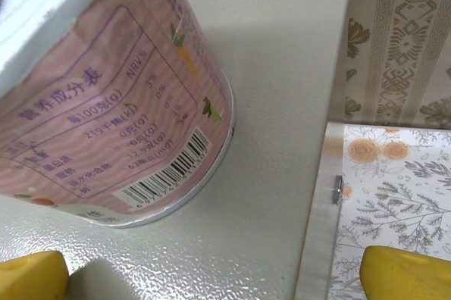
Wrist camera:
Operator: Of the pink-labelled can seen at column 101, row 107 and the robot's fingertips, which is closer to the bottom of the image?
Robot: the robot's fingertips
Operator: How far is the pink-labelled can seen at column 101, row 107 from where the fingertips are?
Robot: ~62 millimetres
